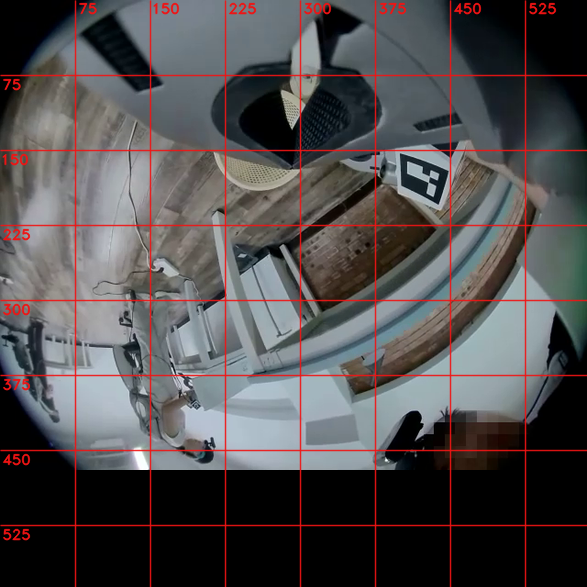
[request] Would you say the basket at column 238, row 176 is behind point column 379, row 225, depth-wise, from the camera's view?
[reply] no
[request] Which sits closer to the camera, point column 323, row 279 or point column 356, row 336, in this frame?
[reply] point column 356, row 336
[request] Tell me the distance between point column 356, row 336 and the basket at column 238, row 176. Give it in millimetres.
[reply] 509 millimetres
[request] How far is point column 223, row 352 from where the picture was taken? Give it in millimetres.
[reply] 1308 millimetres
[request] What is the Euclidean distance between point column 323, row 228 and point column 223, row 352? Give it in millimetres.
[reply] 1872 millimetres
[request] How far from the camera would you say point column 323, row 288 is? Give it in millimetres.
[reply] 1066 millimetres
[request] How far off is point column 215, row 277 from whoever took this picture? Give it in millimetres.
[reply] 1234 millimetres
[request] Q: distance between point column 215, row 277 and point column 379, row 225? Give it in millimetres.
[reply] 1536 millimetres
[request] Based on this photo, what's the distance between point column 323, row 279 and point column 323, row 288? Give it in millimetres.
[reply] 74 millimetres
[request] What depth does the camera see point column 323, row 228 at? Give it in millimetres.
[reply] 1204 millimetres
